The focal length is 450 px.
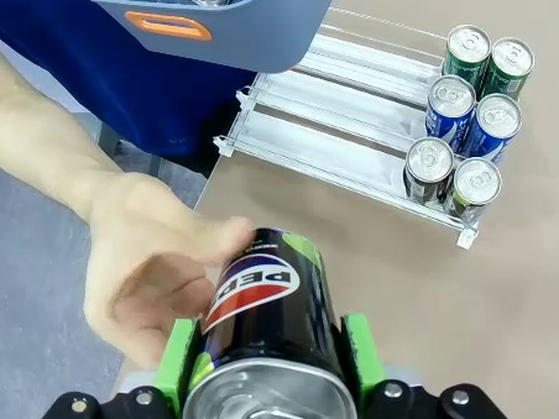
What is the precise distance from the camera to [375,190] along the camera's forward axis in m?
0.579

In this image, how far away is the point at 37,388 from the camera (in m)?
1.632

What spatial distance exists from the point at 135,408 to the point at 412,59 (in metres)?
0.622

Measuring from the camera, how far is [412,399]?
0.110m

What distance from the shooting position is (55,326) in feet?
5.498

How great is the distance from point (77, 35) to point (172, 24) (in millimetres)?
235

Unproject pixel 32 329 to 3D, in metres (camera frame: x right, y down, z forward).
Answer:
(-1.080, 0.533, 1.701)

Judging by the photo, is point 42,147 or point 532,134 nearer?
point 42,147

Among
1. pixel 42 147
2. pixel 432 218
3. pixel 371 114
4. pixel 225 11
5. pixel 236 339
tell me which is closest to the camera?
pixel 236 339

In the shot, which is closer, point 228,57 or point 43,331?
point 228,57

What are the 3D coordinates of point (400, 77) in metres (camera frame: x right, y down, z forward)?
(0.175, -0.191, 0.610)

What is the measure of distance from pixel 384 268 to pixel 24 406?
6.060 ft

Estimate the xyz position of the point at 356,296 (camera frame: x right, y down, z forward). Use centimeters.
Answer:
(10.1, 11.3, 57.0)

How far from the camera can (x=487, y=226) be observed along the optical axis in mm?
543

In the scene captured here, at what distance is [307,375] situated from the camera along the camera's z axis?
0.390 ft

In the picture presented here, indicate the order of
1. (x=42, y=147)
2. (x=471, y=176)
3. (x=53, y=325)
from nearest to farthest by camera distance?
(x=42, y=147) → (x=471, y=176) → (x=53, y=325)

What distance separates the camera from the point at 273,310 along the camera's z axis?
0.143m

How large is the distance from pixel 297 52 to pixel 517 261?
15.81 inches

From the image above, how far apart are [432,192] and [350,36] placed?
0.990 feet

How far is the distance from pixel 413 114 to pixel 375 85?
71 mm

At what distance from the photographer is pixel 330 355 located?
131 mm

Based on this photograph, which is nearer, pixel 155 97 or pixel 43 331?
pixel 155 97

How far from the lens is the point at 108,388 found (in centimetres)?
155.8
